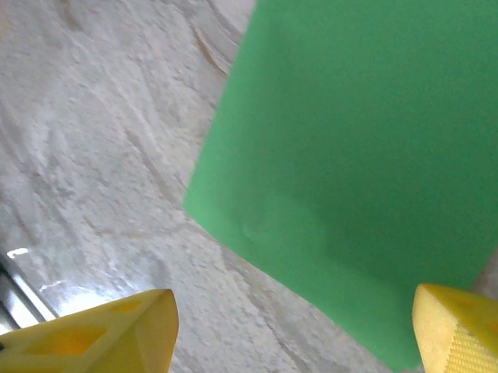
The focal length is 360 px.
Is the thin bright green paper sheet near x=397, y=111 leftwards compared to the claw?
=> no
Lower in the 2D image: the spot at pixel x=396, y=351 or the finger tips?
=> the spot at pixel x=396, y=351
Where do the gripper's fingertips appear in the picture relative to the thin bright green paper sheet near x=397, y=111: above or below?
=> below
